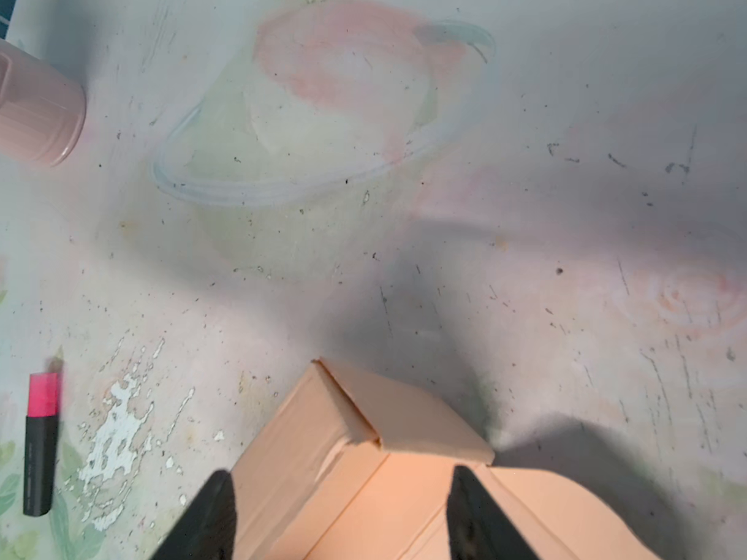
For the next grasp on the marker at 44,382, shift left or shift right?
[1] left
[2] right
1
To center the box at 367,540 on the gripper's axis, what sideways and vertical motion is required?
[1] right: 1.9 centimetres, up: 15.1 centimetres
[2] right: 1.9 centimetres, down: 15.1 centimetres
2
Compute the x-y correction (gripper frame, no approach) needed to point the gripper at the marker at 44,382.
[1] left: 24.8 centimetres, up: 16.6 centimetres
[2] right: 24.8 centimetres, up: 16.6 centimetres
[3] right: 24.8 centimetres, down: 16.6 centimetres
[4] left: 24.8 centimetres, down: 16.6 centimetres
4
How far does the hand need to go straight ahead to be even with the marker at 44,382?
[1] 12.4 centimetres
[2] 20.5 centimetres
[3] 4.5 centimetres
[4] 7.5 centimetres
2
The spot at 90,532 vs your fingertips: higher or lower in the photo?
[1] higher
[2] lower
2
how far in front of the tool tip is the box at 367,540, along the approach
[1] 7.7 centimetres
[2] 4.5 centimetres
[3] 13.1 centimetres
1
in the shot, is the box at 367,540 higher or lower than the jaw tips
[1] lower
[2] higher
1
